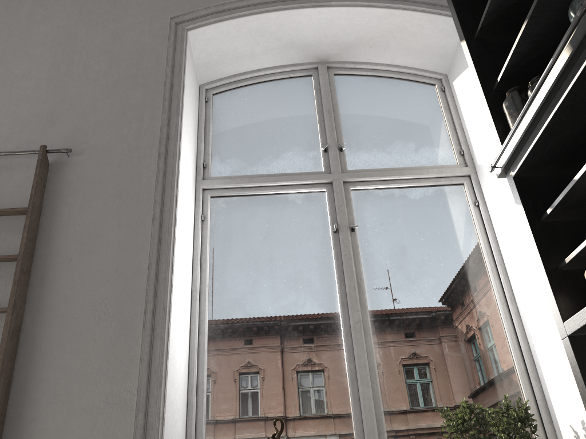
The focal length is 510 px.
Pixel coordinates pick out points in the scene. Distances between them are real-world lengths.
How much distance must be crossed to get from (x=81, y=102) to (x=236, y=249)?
4.01ft

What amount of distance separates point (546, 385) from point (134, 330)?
78.8 inches

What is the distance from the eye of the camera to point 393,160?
3338 millimetres

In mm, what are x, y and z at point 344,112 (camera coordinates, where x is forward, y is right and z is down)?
(3551, 362, -781)

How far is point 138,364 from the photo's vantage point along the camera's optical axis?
2.10 metres

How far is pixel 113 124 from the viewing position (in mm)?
2820

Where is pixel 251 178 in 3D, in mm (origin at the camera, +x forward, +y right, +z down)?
(3210, -262, -290)

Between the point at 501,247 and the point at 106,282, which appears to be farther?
the point at 501,247

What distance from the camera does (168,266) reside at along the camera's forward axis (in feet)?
7.76

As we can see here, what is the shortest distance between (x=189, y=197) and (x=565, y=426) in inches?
88.2

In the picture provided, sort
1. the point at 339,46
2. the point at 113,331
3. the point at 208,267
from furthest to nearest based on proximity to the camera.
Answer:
the point at 339,46 → the point at 208,267 → the point at 113,331

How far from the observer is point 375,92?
365 centimetres

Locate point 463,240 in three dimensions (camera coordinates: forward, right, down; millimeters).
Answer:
(3039, 1020, 99)

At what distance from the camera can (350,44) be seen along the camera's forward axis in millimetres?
3603

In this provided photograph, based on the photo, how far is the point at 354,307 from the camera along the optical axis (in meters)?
2.77

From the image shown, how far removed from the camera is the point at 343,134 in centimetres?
345

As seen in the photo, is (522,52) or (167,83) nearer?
(522,52)

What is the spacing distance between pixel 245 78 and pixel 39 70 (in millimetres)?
1342

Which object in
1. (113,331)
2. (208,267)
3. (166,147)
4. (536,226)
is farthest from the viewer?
(208,267)

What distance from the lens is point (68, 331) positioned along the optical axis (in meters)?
2.22

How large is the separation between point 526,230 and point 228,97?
229 centimetres

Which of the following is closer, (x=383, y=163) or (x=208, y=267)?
(x=208, y=267)

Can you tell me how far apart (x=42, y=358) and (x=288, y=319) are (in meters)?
1.22
